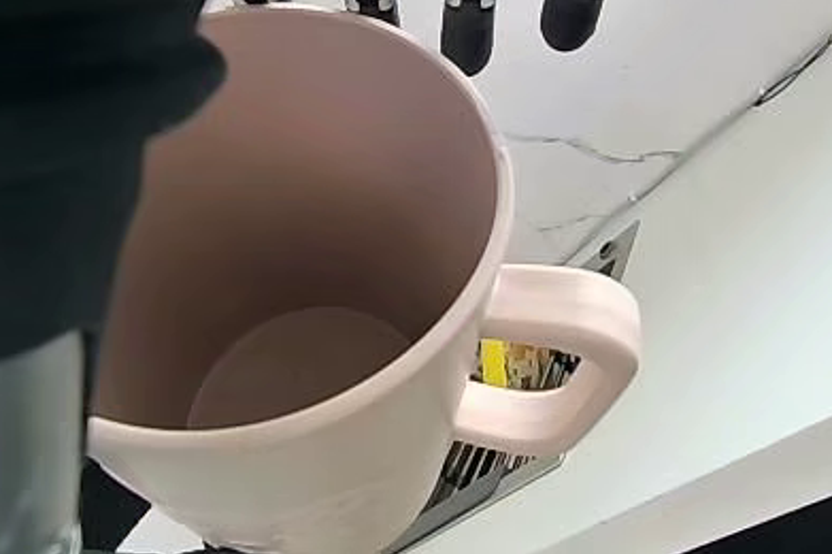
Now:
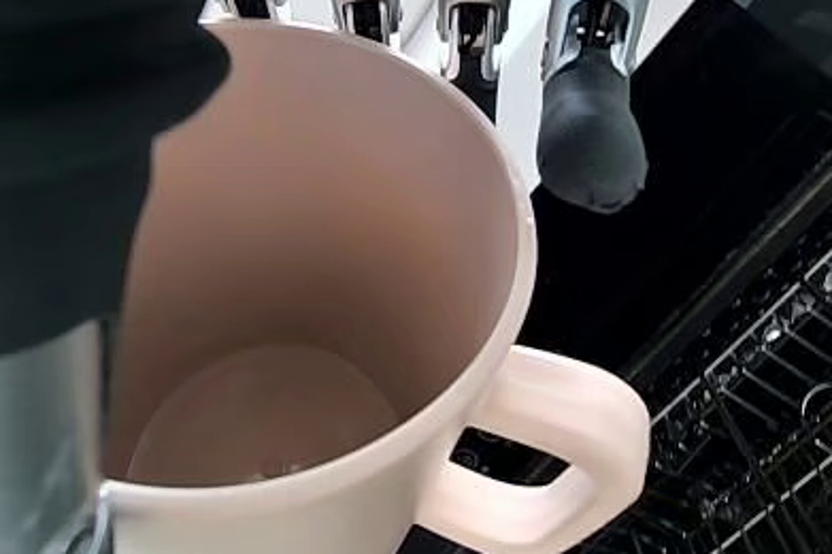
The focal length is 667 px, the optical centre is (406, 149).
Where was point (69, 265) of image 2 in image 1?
on the gripper
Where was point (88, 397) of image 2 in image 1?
on the gripper
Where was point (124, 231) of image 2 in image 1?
on the gripper
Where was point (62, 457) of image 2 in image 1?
on the gripper
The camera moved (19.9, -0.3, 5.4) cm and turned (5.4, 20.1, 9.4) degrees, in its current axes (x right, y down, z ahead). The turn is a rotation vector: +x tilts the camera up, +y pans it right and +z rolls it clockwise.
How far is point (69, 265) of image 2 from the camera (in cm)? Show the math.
Match in image 1: it moves with the camera, so can't triangulate
Depth by eye ≈ 5.8 cm
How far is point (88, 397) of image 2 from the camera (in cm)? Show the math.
Match in image 1: it moves with the camera, so can't triangulate
Depth by eye ≈ 6.6 cm
